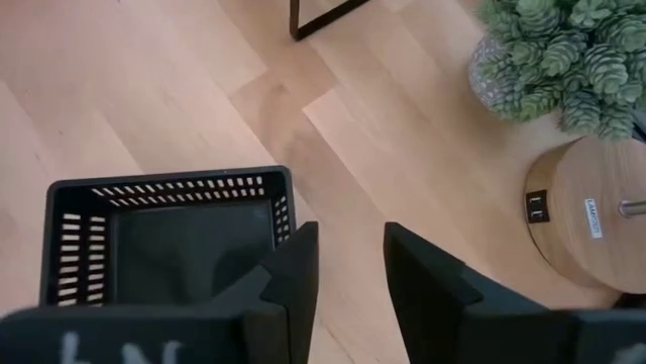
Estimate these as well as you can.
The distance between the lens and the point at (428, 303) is 72 millimeters.
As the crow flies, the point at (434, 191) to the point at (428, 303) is 251 millimeters.
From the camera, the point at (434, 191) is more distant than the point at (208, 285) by 47 millimeters.
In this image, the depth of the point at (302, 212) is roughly 286 millimeters.
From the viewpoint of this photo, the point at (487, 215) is 311 millimeters away.
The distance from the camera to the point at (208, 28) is 310 millimeters.
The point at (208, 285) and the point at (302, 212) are 96 millimeters apart.
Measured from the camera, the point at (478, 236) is 305 millimeters away.
